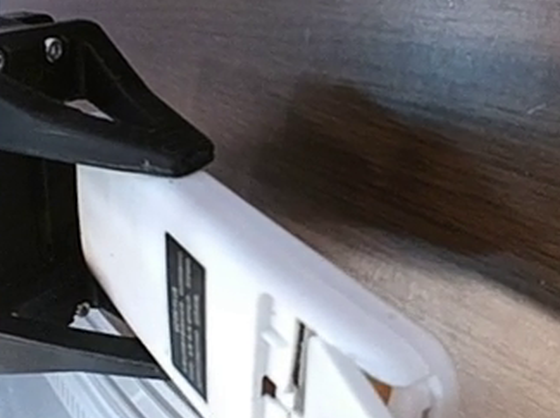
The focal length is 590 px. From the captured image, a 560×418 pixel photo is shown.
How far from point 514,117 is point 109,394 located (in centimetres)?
33.8

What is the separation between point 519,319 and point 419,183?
2.01 inches

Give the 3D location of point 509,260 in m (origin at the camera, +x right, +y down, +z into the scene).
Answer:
(0.063, 0.015, 0.153)

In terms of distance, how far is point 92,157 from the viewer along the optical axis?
0.128 meters

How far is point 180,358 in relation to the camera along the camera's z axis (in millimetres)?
134

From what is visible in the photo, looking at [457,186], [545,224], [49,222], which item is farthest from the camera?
[49,222]

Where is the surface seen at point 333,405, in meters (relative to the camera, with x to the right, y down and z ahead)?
(0.007, 0.030, 0.085)

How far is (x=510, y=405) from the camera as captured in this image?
15.6 centimetres

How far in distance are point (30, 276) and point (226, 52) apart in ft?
0.403

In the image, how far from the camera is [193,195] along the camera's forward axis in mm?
120

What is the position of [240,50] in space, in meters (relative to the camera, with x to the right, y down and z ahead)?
(-0.017, -0.065, 0.236)

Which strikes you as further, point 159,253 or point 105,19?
point 105,19

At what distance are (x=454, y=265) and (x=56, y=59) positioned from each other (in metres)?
0.131

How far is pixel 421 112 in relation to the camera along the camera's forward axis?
6.73 inches

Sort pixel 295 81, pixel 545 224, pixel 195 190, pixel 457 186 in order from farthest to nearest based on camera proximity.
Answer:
pixel 295 81 > pixel 457 186 > pixel 545 224 > pixel 195 190

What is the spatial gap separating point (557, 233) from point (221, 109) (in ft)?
0.505

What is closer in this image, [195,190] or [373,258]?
[195,190]

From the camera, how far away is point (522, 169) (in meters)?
0.147

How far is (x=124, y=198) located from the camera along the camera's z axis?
0.458 feet

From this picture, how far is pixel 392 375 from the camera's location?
0.262 feet

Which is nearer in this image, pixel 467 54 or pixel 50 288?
pixel 467 54

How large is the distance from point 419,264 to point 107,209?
0.094 meters

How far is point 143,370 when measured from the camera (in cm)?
15.2
